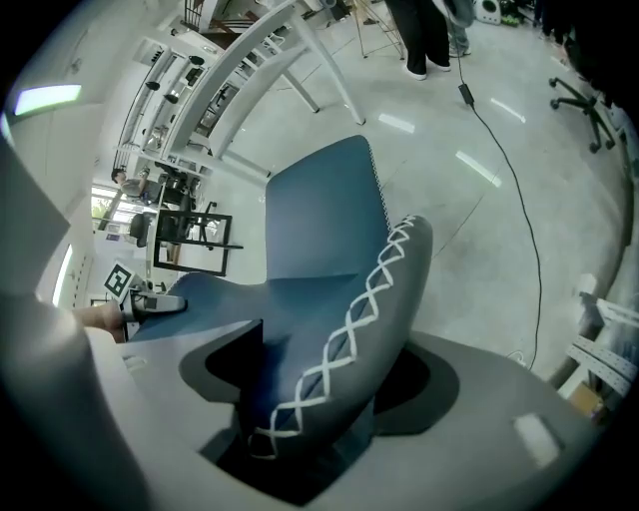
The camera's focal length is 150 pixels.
Can you estimate how far point x=272, y=230 is from point x=210, y=225?
A: 5.59 meters
B: 1.98 meters
C: 9.39 meters
D: 3.32 meters

B: 1.98 meters

what is distance of point x=210, y=225 to the camera
A: 0.84 meters
B: 1.86 meters
C: 1.25 meters
D: 0.57 meters

B: 1.86 meters

Any idea how far point x=275, y=143 is from point x=439, y=292?
A: 1.67 meters
B: 10.34 meters
C: 5.63 meters
D: 3.07 meters

A: 1.67 meters

For the log: distance between point x=294, y=190 and point x=200, y=222?
A: 1.95 meters
B: 3.75 meters

A: 1.95 meters

Which of these two is further from the camera: point x=439, y=292, point x=200, y=222?
A: point x=200, y=222
B: point x=439, y=292

A: point x=200, y=222

How far does point x=275, y=143 lie from the point of view of this shot?
A: 0.72 meters
B: 2.07 meters
C: 1.22 meters
D: 0.43 meters

C: 1.22 meters

Estimate how far from the lens point x=294, y=190 is.
A: 0.83 meters
B: 0.43 meters

B: 0.43 meters

